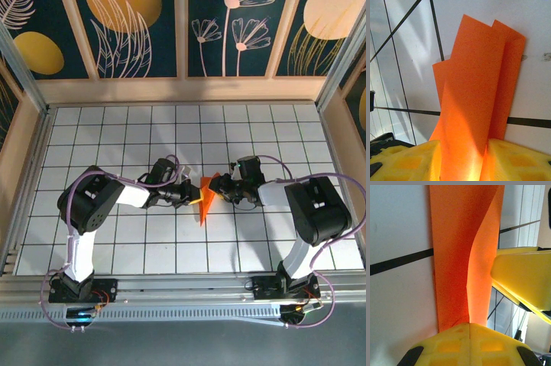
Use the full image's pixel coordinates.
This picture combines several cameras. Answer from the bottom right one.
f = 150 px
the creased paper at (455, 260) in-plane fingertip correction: 0.8 cm to the left / 3.9 cm up
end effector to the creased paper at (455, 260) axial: 2.1 cm
